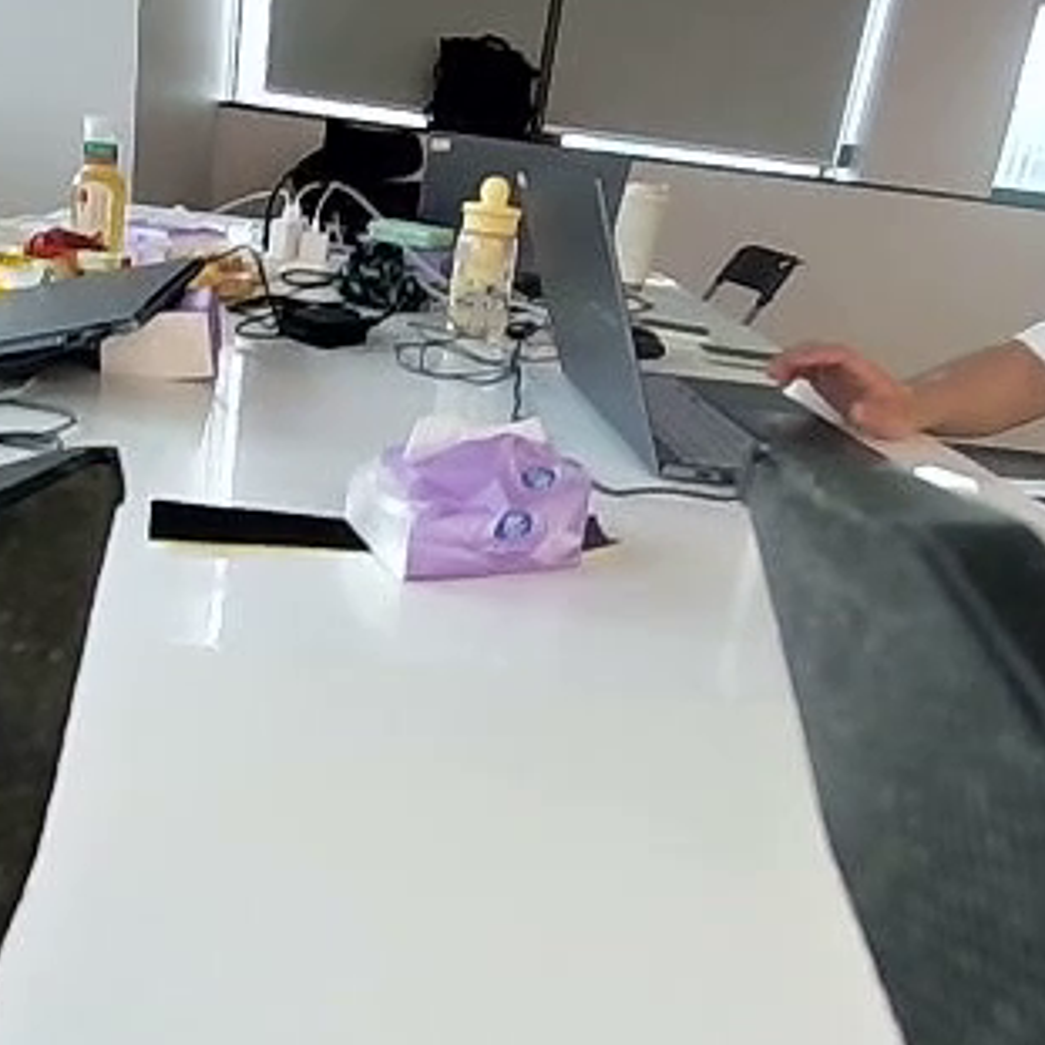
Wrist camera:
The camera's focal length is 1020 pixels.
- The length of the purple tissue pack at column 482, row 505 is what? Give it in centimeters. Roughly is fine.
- 15 cm.
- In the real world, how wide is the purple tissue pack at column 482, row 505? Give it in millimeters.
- 87 mm.
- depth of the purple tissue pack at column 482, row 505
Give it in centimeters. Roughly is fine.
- 58 cm.
